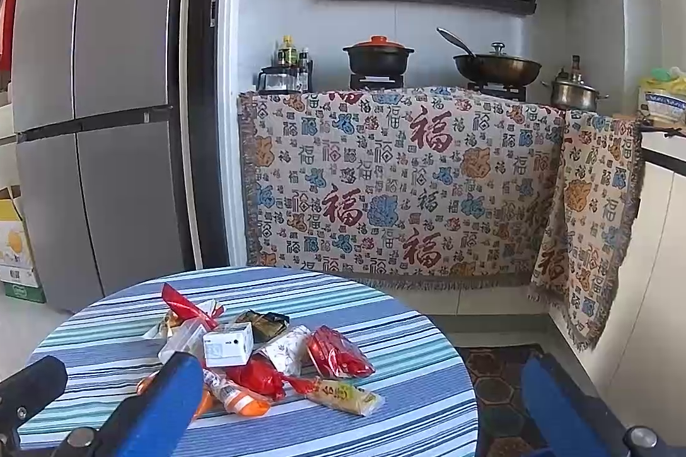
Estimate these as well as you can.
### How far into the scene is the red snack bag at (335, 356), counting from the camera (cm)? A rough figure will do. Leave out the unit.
48

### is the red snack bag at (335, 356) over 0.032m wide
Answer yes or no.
yes

